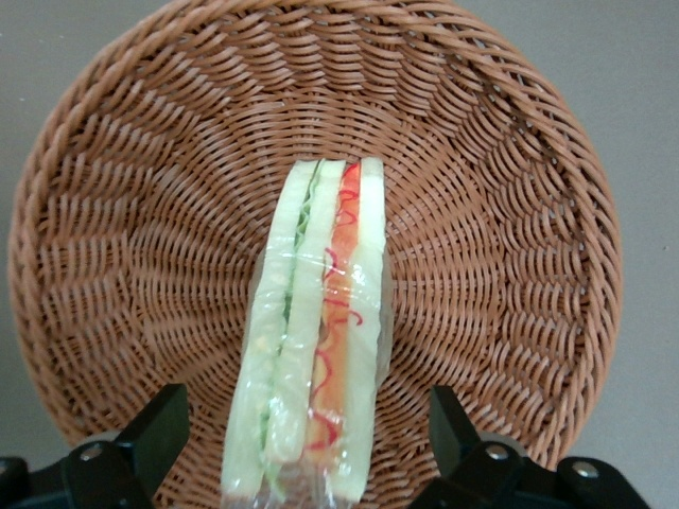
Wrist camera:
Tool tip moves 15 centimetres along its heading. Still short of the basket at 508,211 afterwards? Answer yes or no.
No.
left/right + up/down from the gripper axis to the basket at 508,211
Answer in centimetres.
Go 10.1 centimetres to the right and 6.8 centimetres up.
